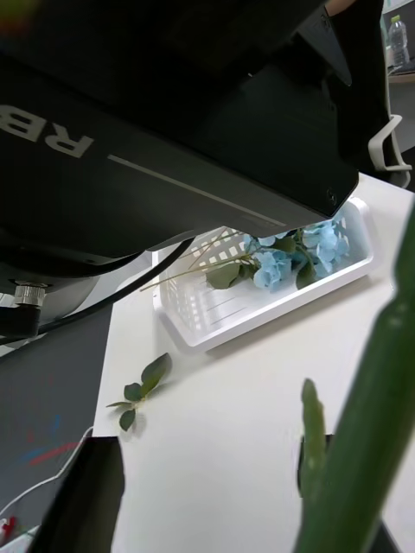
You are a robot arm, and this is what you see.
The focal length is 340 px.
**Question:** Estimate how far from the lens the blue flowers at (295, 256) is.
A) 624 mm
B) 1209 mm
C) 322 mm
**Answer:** A) 624 mm

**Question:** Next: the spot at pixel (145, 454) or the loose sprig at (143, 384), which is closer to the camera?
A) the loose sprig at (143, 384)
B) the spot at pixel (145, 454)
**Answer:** B) the spot at pixel (145, 454)

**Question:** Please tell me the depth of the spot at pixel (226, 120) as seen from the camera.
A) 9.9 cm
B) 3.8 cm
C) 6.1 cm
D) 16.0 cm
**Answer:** C) 6.1 cm

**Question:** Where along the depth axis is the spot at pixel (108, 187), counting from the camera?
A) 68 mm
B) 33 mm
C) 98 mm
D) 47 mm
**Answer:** A) 68 mm

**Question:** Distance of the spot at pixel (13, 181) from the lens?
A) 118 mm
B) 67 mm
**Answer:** B) 67 mm

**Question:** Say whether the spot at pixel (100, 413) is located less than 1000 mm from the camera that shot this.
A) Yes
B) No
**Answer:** A) Yes

